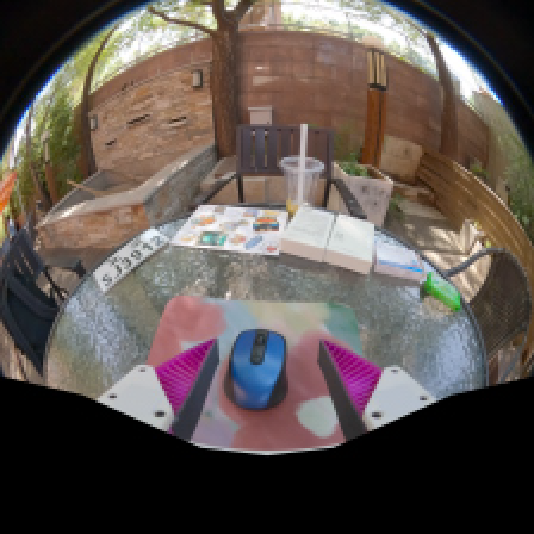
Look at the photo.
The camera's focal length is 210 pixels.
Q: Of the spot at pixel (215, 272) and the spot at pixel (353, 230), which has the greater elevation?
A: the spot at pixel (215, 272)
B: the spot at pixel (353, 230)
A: B
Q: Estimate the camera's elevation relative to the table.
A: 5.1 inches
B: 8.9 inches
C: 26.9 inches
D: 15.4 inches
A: B
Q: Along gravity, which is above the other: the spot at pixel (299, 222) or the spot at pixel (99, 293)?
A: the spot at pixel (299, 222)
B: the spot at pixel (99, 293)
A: A
